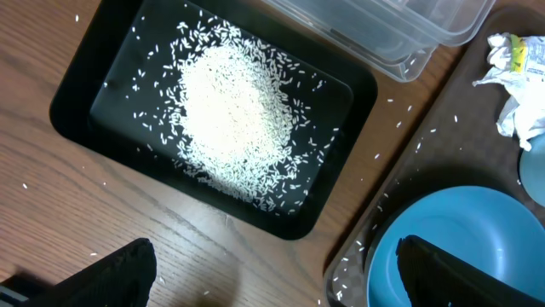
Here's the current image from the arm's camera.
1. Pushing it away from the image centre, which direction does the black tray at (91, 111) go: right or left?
left
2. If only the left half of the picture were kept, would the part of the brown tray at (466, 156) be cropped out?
yes
